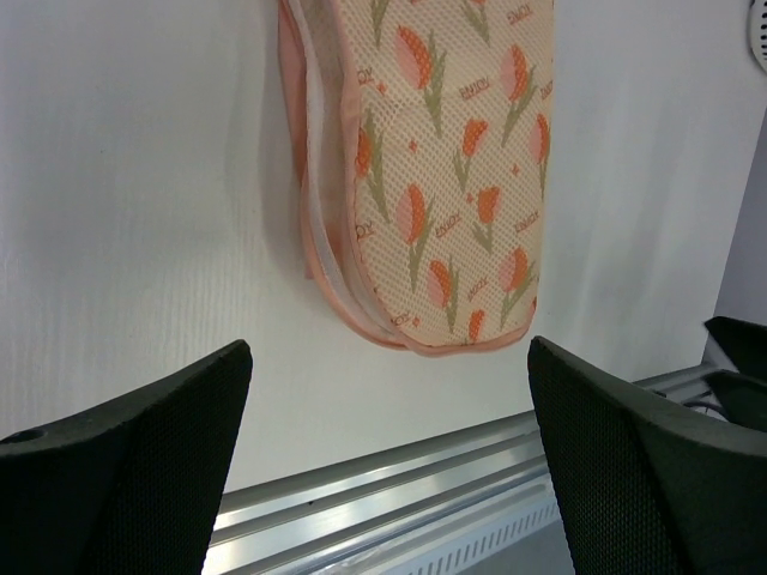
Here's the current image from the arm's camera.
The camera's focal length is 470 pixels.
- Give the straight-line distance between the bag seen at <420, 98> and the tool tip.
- ~14.1 centimeters.
